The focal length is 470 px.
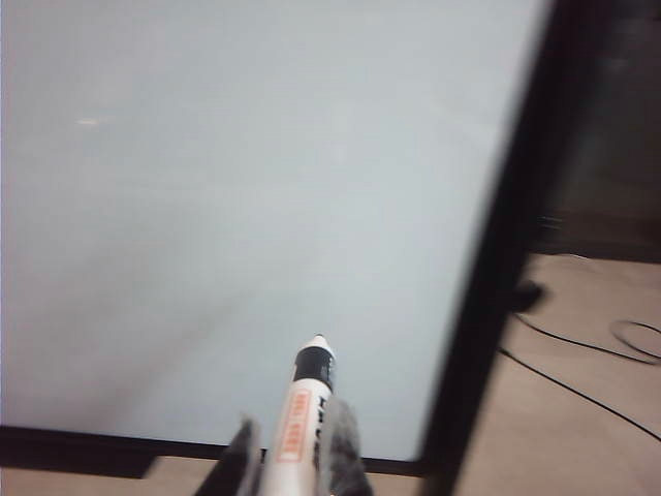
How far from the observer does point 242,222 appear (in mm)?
312

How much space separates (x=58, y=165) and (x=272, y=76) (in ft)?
0.497

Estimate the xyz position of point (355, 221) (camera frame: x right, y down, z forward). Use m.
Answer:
(0.013, -0.016, 0.308)

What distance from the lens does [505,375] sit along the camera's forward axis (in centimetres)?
154.5

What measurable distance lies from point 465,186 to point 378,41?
101 millimetres

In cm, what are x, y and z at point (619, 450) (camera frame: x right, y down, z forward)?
(77.7, 55.9, 129.3)

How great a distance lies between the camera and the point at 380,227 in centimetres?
30.9

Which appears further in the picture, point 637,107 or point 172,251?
point 637,107

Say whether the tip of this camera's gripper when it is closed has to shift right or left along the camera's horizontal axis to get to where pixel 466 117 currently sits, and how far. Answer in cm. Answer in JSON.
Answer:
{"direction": "right", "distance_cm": 8.5}

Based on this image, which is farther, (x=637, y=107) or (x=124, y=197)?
(x=637, y=107)

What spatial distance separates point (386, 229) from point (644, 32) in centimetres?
238.1

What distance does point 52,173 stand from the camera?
306 millimetres

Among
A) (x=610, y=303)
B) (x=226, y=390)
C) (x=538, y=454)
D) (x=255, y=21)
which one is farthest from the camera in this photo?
(x=610, y=303)

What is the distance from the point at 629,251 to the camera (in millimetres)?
2459

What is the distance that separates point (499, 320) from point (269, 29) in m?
0.233

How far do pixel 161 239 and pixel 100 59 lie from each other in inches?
4.52

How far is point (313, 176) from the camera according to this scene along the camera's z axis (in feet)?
0.975

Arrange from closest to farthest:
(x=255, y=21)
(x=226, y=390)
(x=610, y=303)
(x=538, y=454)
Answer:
(x=255, y=21) < (x=226, y=390) < (x=538, y=454) < (x=610, y=303)

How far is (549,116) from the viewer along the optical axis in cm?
26.5

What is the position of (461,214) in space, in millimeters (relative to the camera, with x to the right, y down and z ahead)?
(80, -21, 303)

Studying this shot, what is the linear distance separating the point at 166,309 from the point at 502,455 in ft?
3.835

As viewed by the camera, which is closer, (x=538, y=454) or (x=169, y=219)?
(x=169, y=219)

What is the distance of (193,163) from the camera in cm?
29.7

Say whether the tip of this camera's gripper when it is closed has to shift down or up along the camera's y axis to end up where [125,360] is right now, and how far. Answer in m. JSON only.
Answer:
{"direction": "down", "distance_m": 0.050}

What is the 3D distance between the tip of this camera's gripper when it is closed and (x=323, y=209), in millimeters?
219

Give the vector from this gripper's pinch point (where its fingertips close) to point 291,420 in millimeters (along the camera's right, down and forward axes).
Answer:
(-1, 1, 8)

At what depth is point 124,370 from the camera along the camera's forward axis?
0.365m
